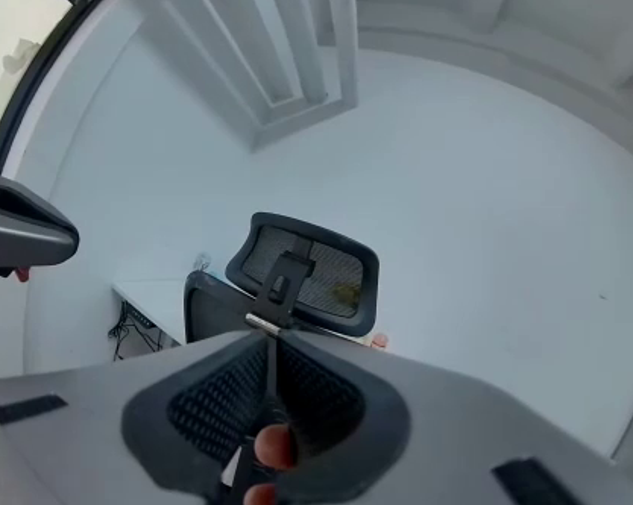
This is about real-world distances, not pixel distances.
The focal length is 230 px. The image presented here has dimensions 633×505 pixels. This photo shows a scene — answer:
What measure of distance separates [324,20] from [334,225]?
1.52 m

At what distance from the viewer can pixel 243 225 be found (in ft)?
3.83

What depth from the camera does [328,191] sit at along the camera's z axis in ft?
3.66

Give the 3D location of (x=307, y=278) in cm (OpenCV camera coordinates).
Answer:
(-1.6, 4.8, 43.1)

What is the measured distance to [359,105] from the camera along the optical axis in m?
1.13

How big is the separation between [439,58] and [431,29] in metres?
0.35

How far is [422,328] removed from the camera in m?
1.01

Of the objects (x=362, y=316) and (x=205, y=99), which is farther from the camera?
(x=205, y=99)

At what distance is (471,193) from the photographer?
101.3 cm

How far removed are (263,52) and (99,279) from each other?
1258 millimetres

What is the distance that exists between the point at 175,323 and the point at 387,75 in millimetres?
1617

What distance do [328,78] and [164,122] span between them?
1027mm

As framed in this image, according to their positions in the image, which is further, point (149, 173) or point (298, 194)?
point (298, 194)

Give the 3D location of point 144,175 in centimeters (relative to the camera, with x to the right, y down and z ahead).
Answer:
(-60.2, -26.5, 63.8)

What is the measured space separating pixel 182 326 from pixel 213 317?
0.768ft

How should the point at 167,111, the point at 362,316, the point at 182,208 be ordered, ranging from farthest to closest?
the point at 182,208 → the point at 167,111 → the point at 362,316

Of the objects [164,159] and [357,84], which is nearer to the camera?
[164,159]

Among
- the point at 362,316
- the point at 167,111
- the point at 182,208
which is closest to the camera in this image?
the point at 362,316

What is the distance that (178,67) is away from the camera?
574 millimetres

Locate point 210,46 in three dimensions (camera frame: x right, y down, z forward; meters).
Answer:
(-0.410, -0.848, 0.650)

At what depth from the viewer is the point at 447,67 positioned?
1.06 m

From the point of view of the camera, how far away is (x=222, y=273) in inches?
45.41

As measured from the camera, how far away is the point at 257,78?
3.327 ft
